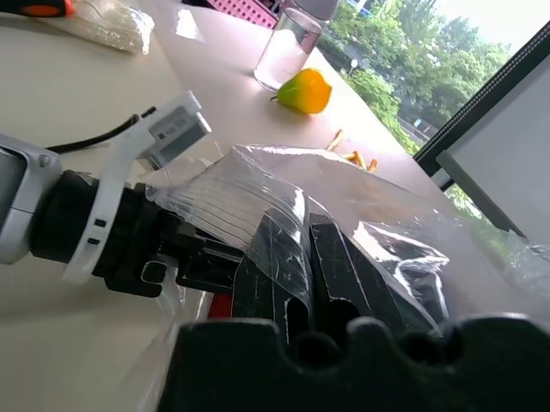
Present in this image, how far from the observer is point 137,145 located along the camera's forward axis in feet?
0.526

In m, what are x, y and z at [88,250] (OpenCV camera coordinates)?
(-0.082, 0.020, 0.154)

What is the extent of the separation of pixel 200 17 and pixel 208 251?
0.573m

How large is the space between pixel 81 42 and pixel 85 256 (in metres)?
0.326

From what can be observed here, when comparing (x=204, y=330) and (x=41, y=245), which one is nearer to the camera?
(x=204, y=330)

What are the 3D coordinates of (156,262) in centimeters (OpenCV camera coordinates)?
(-5.5, 2.8, 16.7)

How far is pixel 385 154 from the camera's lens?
59.8 centimetres

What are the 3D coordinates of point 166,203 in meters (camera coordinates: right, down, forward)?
(-0.048, -0.001, 0.159)

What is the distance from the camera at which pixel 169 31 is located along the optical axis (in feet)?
1.661

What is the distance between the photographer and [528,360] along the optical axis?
0.051m

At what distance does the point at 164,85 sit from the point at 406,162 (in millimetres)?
442

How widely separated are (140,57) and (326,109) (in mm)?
308

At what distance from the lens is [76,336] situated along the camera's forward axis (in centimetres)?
18.7

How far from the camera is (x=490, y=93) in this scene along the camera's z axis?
2.636 ft

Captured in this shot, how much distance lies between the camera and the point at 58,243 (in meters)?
0.151

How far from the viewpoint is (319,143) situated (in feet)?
1.611

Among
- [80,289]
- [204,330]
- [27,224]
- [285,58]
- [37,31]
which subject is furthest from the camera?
[285,58]

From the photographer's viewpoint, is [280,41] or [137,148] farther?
[280,41]

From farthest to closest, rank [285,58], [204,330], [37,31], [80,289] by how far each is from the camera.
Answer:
[285,58] > [37,31] > [80,289] > [204,330]

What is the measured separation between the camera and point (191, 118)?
0.550ft

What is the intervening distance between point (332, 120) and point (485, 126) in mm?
499

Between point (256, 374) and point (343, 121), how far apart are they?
1.907 ft

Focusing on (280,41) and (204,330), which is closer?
(204,330)
